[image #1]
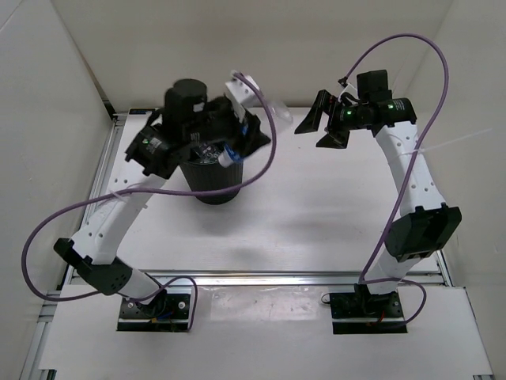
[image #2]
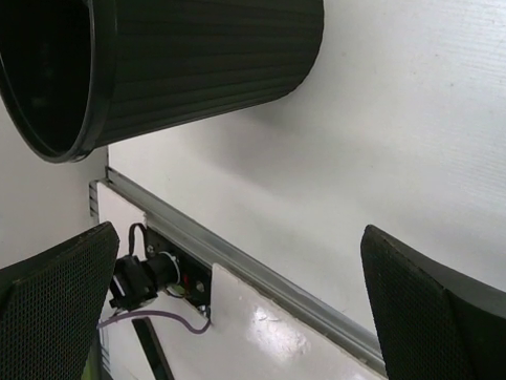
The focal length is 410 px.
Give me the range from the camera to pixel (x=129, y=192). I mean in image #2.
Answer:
844 millimeters.
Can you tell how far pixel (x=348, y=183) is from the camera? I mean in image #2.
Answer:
463 millimeters.
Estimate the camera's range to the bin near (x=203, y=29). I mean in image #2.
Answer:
318 millimeters.
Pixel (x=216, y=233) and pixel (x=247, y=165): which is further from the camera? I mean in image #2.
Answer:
Pixel (x=216, y=233).
